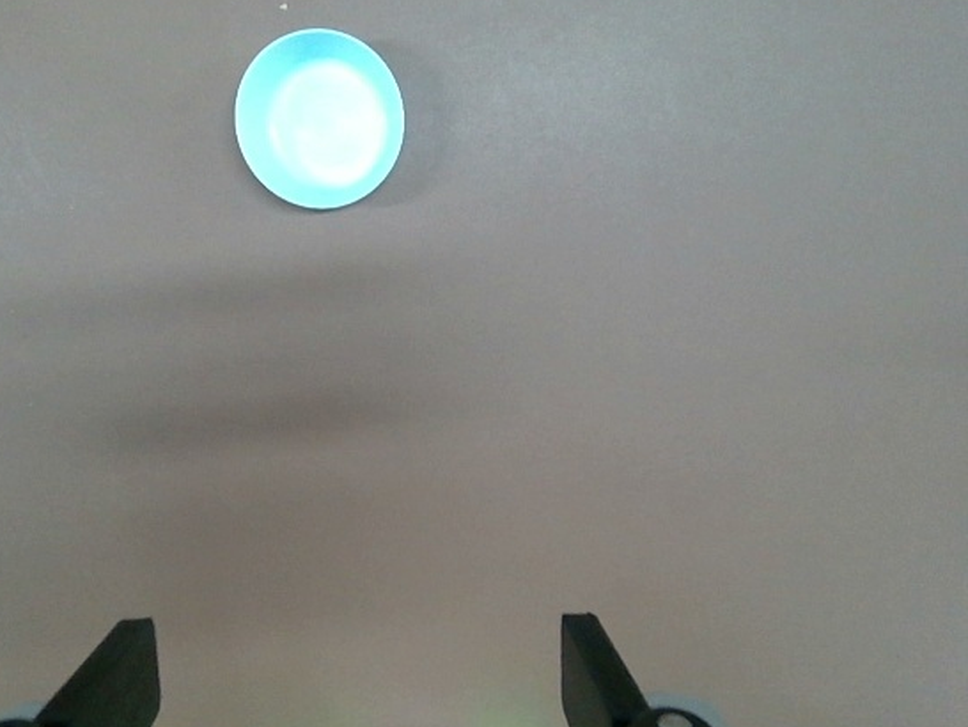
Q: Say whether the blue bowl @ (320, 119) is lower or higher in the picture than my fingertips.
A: The blue bowl @ (320, 119) is higher in the picture.
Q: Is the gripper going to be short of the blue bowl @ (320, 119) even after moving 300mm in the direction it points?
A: yes
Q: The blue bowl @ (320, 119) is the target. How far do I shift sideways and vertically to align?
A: That's 50mm left and 212mm up.
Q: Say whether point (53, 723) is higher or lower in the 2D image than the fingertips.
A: In the 2D image, point (53, 723) appears lower than the fingertips.
